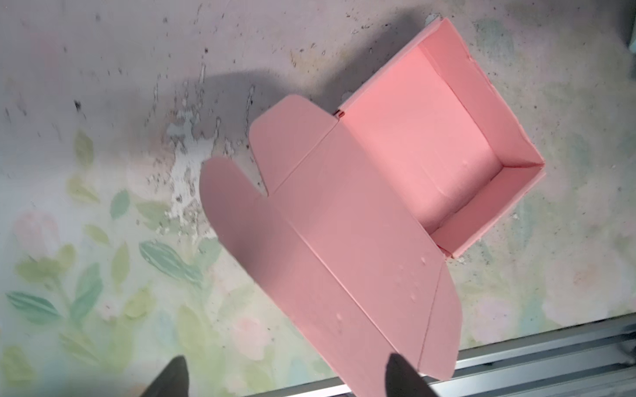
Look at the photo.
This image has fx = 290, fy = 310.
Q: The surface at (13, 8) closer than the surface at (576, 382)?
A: Yes
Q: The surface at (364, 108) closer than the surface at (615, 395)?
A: Yes
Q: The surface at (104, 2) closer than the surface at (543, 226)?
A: Yes
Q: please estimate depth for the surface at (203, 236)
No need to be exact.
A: 26 centimeters
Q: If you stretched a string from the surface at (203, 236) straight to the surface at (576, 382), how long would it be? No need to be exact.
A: 42 centimeters
